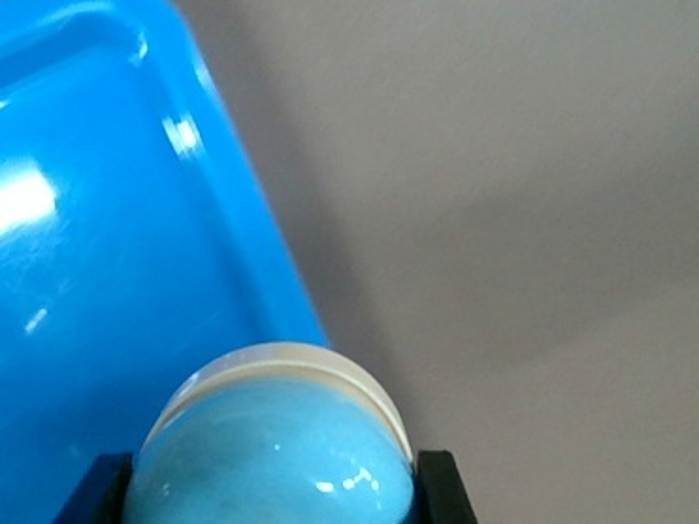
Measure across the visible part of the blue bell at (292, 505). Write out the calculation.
True size ~ 5.2 cm
Edges: (127, 505), (415, 505)
Apparent size = 415 - 127 = 288 px
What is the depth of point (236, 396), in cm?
13.3
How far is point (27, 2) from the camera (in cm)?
23.6
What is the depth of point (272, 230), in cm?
24.7
